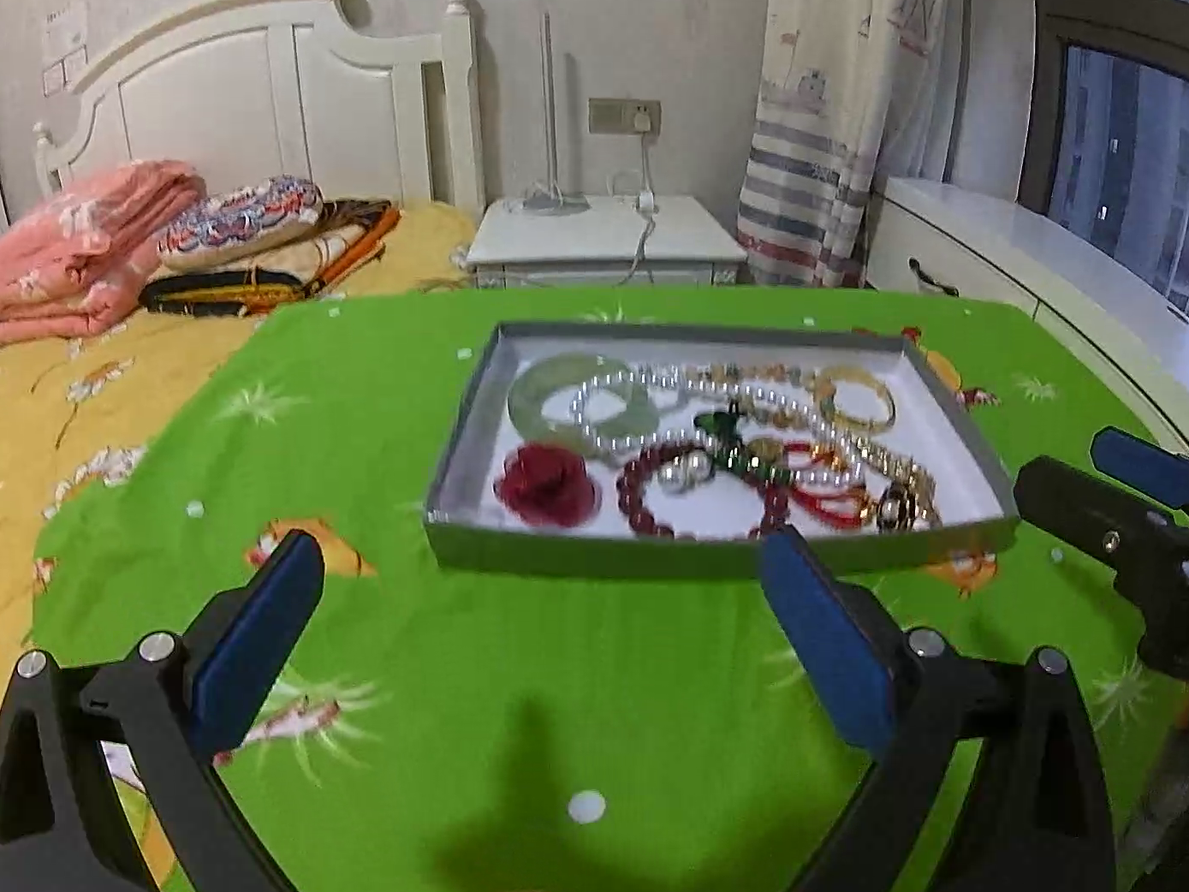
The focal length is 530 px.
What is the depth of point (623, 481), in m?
0.25
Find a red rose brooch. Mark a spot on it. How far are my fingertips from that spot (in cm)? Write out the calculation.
Where the fingertips would meet: at (541, 523), depth ≈ 13.1 cm
Red rose brooch: at (546, 485), depth ≈ 23.3 cm
Forward = object depth - fingertip depth = 23.3 - 13.1 = 10.2 cm
Right of the fingertips ≈ 0.2 cm
Down from the fingertips ≈ 1.0 cm
Distance = √(forward² + right² + down²) = √(10.2² + 0.2² + 1.0²) = 10.3 cm
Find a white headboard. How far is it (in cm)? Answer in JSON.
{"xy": [252, 83], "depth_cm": 104.0}
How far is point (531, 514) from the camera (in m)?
0.24
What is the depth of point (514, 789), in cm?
14.2
